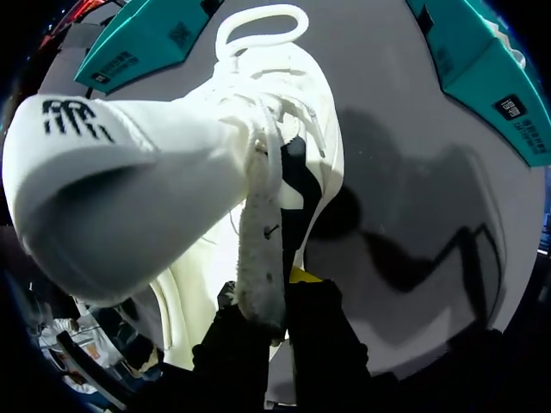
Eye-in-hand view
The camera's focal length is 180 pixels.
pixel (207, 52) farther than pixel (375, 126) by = 40 mm
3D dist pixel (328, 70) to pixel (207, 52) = 193 mm
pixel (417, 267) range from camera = 155 mm
